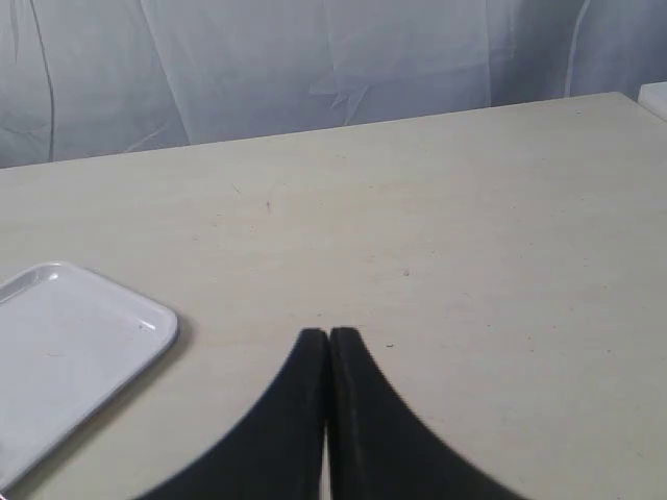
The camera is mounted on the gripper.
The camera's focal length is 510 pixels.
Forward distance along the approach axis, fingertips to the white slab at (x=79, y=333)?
Around 0.245 m forward.
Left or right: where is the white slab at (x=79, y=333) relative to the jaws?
I'm going with left.
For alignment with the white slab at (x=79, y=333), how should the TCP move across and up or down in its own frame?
Shift 0.190 m left and 0.142 m down.
